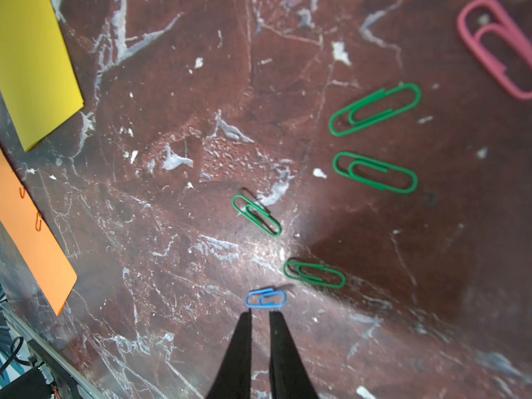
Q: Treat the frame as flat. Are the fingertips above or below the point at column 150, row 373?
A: above
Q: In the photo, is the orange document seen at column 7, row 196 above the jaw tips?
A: yes
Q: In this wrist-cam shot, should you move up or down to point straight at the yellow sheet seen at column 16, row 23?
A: up
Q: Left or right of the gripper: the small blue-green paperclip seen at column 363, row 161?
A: right
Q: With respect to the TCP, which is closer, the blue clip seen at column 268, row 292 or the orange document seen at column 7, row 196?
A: the blue clip
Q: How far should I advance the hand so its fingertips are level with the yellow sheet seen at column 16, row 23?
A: about 15.8cm
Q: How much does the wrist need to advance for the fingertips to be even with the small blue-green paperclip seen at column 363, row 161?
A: about 1.7cm
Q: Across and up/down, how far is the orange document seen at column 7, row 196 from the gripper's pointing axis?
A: left 34.7cm and down 5.1cm
